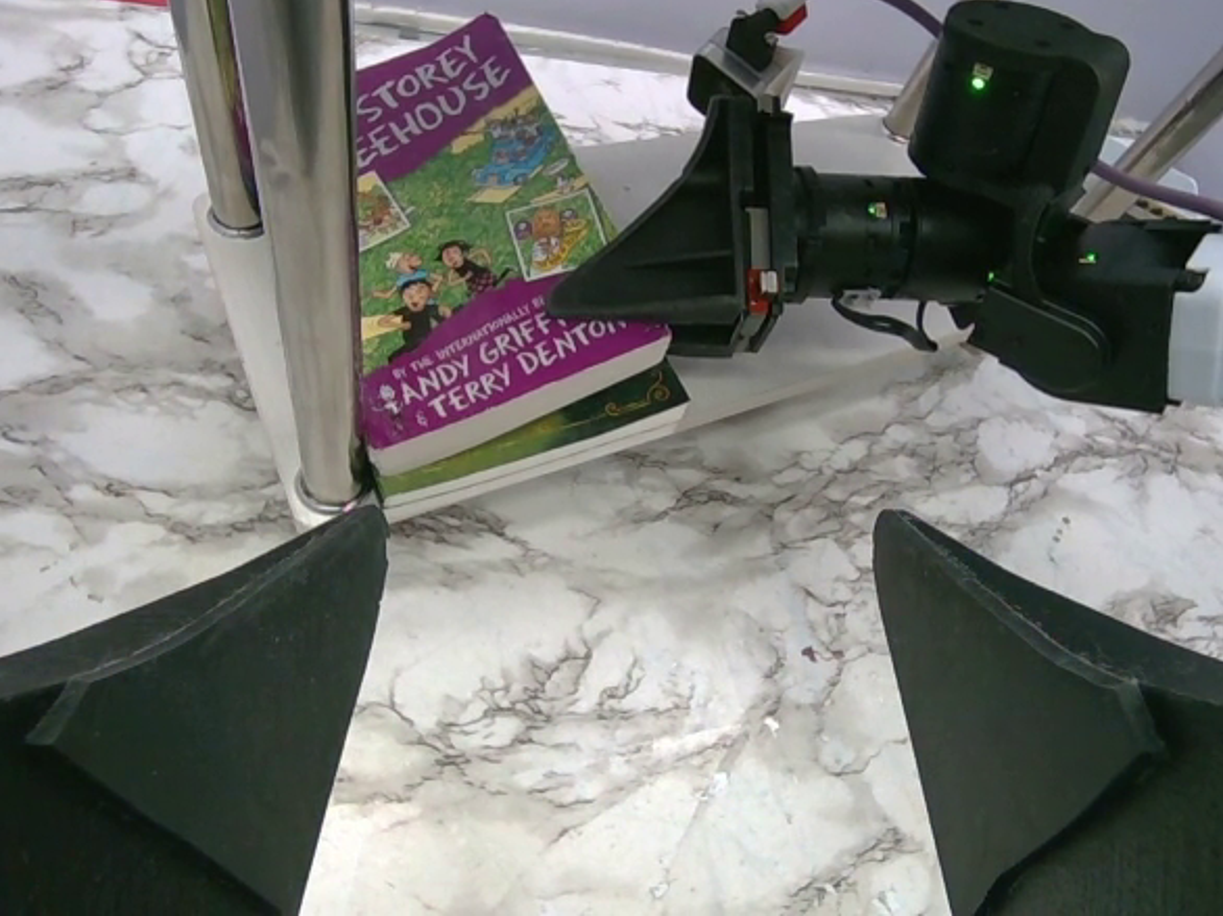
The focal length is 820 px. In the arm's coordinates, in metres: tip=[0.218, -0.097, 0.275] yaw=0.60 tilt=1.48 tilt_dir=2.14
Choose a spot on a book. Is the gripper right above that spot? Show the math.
Book: pixel (481, 211)
Going straight down, the gripper lands at: (485, 797)
Gap right in the picture ≈ -0.041 m
Gap up in the picture ≈ 0.221 m
Picture right, in the arm's axes = (cos(yaw), sin(yaw)) = (cos(0.60), sin(0.60)) = (0.825, 0.565)
Picture up, in the arm's axes = (-sin(yaw), cos(yaw)) = (-0.565, 0.825)
Move = gap right * picture right + gap up * picture up = -0.041 * (0.825, 0.565) + 0.221 * (-0.565, 0.825) = (-0.159, 0.159) m
Target = tip + move = (0.218, -0.097) + (-0.159, 0.159) = (0.059, 0.062) m
Distance to move = sqrt((-0.159)^2 + 0.159^2) = 0.225 m
Lined up (within 0.02 m)? 0.225 >= 0.02, so no
